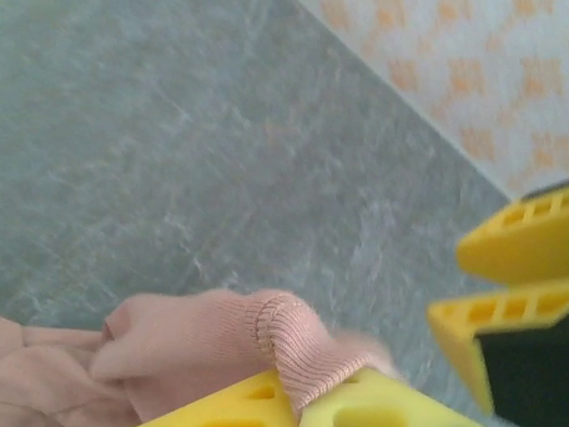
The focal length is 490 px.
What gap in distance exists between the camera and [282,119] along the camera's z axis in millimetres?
517

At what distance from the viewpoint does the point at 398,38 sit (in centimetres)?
67.1

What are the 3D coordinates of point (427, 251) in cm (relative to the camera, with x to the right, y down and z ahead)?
(14.1, 3.7, 48.2)

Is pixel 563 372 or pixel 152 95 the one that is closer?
pixel 563 372

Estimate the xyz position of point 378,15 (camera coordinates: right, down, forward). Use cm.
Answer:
(13.2, -27.7, 67.6)

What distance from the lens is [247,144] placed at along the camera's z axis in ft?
1.571

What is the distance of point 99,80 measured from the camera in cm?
45.9

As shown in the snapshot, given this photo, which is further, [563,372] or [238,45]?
[238,45]

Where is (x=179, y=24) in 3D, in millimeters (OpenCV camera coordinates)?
(-118, -212, 545)

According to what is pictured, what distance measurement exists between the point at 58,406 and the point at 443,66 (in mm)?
586

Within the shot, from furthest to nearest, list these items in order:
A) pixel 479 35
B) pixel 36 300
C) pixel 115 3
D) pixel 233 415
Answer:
pixel 479 35 > pixel 115 3 > pixel 36 300 > pixel 233 415

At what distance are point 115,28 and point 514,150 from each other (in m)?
0.504

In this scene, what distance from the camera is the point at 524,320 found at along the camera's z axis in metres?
0.151

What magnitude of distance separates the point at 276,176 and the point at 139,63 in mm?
181

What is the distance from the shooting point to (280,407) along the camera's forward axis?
70 mm

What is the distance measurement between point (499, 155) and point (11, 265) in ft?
1.894

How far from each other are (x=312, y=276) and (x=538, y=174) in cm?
37.9

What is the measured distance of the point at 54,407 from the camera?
27.1 cm

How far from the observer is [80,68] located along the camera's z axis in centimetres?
46.1

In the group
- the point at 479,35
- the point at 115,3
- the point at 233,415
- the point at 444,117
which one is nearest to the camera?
the point at 233,415

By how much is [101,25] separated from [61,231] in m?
0.248

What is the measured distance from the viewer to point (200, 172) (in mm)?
441

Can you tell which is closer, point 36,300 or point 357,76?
point 36,300
